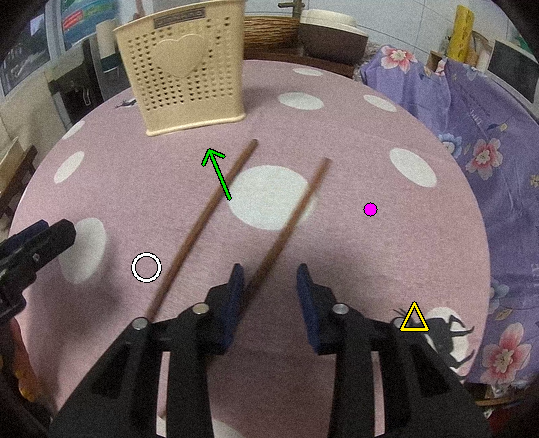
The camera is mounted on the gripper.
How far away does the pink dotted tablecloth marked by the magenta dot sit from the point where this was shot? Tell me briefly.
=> About 16.0 cm from the camera.
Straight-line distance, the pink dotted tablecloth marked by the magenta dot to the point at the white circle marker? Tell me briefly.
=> Roughly 18.1 cm in a straight line.
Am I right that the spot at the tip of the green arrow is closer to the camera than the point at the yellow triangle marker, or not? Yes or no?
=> No
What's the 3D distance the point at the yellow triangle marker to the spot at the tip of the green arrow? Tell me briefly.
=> 23.3 cm
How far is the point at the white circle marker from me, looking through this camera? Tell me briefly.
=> About 12.4 cm from the camera.
